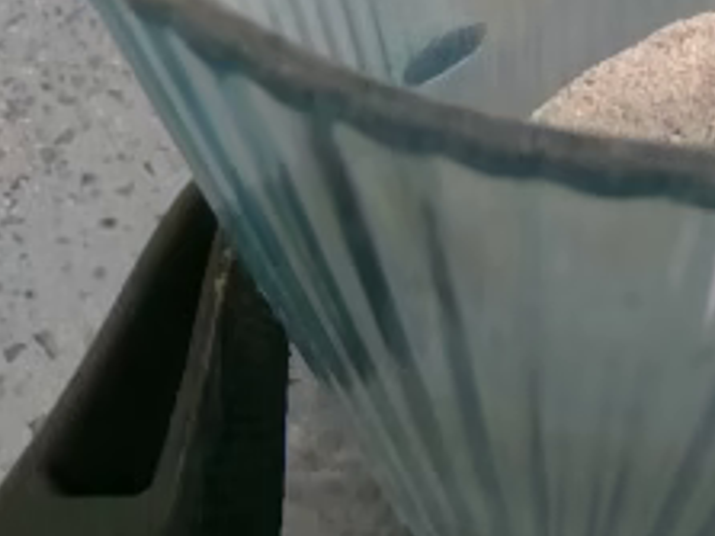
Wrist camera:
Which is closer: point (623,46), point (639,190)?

Point (639,190).

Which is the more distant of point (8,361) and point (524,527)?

Point (8,361).

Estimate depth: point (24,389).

17.9 centimetres.

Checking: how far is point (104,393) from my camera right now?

9.1 centimetres.

